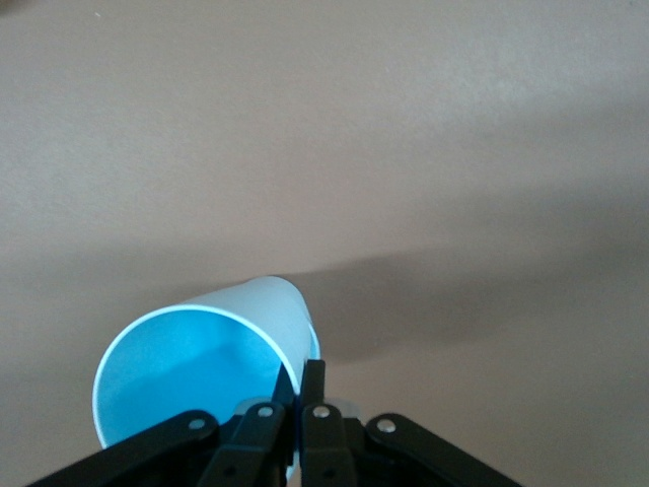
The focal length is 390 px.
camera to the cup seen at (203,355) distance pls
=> about 19 centimeters
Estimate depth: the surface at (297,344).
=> about 16 centimeters
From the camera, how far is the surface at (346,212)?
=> about 29 centimeters
